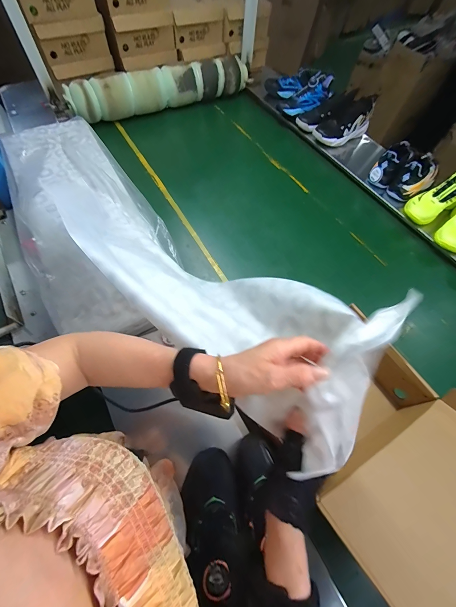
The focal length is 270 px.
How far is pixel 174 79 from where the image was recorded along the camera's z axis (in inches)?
45.34

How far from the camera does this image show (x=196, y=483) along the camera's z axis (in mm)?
478

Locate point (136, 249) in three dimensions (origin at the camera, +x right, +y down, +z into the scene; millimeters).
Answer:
(-183, -109, 541)

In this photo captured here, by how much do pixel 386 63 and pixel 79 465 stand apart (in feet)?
9.274

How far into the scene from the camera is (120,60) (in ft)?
3.703

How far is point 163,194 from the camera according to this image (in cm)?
91.4

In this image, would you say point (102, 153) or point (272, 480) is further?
point (102, 153)

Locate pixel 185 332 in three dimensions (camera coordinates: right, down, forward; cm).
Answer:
(-5.8, 4.0, 37.0)

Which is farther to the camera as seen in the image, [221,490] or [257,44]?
[257,44]

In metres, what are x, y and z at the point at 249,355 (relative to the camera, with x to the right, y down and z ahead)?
(0.023, 0.056, 0.289)

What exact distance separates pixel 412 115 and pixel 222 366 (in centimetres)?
270.8

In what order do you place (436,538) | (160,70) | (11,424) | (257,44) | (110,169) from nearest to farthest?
1. (11,424)
2. (436,538)
3. (110,169)
4. (160,70)
5. (257,44)

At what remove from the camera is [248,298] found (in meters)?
0.498

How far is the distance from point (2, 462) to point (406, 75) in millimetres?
2852

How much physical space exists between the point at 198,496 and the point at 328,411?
1.072 ft

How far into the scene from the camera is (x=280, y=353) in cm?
28.8

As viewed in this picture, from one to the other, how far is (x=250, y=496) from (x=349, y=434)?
0.973 feet

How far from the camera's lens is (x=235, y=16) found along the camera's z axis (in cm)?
122.5

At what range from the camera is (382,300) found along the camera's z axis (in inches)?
30.04

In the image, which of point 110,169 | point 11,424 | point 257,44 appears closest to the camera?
point 11,424

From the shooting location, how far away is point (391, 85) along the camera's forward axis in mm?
2008

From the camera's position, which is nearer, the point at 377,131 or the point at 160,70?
the point at 160,70

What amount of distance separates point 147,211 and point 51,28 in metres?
0.866
